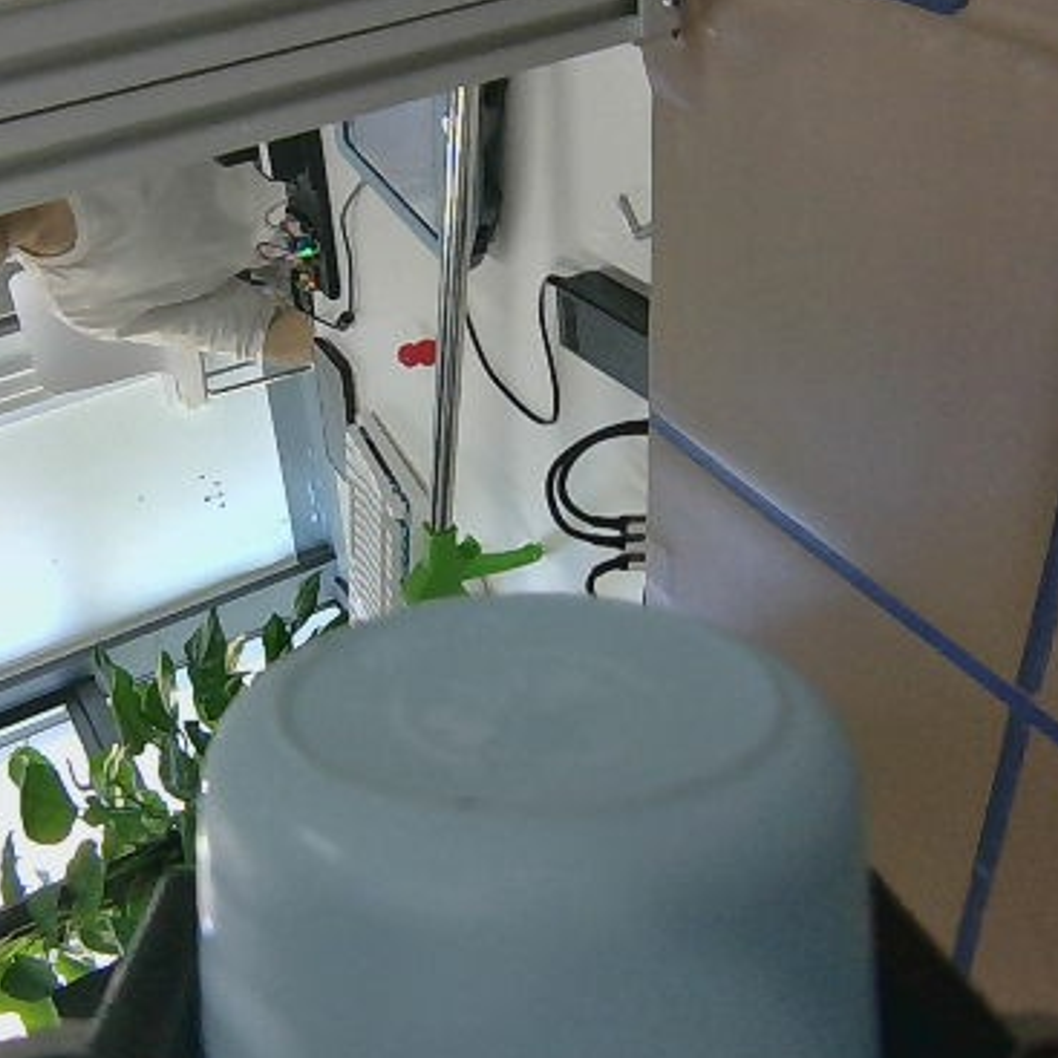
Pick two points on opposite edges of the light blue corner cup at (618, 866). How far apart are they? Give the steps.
Physical span ≈ 5.3 cm
Endpoints: (203, 866), (863, 866)
Apparent span = 863 − 203 = 660 px
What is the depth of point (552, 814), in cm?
9.8
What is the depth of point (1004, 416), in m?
0.471
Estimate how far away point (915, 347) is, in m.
0.499
